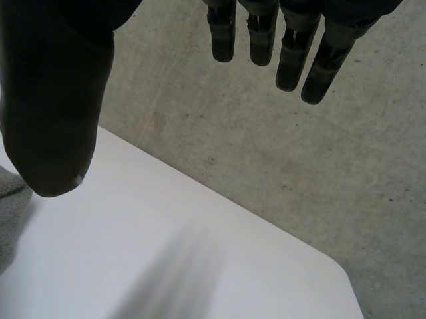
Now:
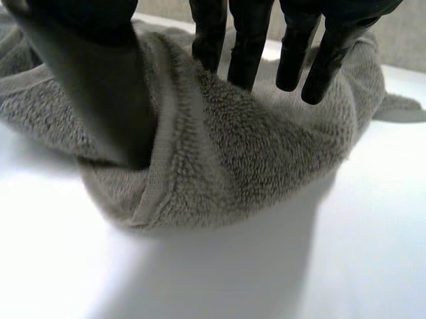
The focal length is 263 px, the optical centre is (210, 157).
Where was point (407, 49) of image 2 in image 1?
[241, 190]
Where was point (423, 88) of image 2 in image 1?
[233, 236]
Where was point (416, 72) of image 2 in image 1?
[245, 211]
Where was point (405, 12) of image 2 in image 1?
[240, 162]
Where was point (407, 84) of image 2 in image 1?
[222, 231]
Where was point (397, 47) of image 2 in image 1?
[234, 186]
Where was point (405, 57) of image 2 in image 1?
[240, 196]
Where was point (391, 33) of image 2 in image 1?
[231, 174]
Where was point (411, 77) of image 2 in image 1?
[235, 218]
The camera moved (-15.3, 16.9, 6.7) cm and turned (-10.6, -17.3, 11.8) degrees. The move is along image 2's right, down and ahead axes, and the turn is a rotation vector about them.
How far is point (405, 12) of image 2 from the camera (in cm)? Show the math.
Match in image 1: (240, 162)
Lens distortion: small
Corrected for the turn = (240, 162) rotated by (10.6, 17.3, -11.8) degrees = (322, 95)
Parallax in x = 322 − 405 = -83 px
Pixels from centre = 322 − 210 = 112 px
Depth = (focal length × move right − pixels from centre × move ahead) / parallax = (263 × (-15.3) − 112 × 6.7) / (-83) = (-4023.9 − 750.4) / (-83) = -4774.3 / (-83) = 57.5 cm
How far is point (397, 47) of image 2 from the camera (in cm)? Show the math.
Match in image 1: (234, 186)
Lens distortion: small
Corrected for the turn = (234, 186) rotated by (10.6, 17.3, -11.8) degrees = (319, 123)
Parallax in x = 319 − 397 = -78 px
Pixels from centre = 319 − 210 = 109 px
Depth = (focal length × move right − pixels from centre × move ahead) / parallax = (263 × (-15.3) − 109 × 6.7) / (-78) = (-4023.9 − 730.3) / (-78) = -4754.2 / (-78) = 61.0 cm
